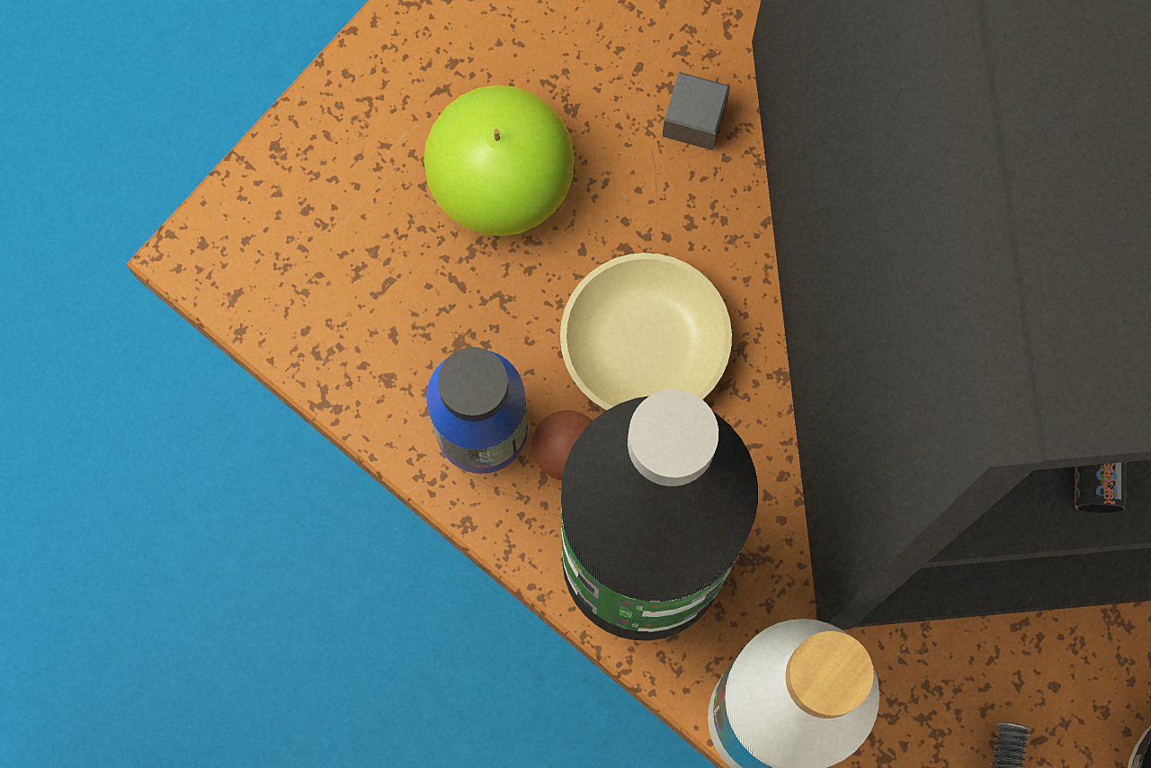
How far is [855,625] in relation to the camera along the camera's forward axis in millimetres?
1012

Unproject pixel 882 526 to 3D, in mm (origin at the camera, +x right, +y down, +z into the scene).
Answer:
(112, 52, 805)

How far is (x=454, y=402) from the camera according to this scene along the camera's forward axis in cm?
93.9

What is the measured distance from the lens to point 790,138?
0.97m

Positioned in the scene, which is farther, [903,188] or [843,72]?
[843,72]

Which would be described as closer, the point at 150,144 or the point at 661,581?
the point at 661,581

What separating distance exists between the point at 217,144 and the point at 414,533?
0.38m

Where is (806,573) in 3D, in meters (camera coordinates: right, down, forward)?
(0.108, 0.088, 1.027)

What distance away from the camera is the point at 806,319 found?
970 millimetres

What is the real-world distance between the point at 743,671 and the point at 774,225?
10.52 inches

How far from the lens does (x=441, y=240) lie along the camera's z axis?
1.06 meters

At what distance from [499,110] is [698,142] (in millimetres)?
110

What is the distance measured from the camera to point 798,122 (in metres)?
0.94

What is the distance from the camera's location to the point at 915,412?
71.6cm

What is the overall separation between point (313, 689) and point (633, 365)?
824mm

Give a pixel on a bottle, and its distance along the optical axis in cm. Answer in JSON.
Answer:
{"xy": [655, 513], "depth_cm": 79.5}

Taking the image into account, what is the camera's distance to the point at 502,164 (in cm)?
100.3

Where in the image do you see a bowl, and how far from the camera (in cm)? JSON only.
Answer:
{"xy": [645, 330], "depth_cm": 104.8}

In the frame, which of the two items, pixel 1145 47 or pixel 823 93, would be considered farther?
pixel 823 93
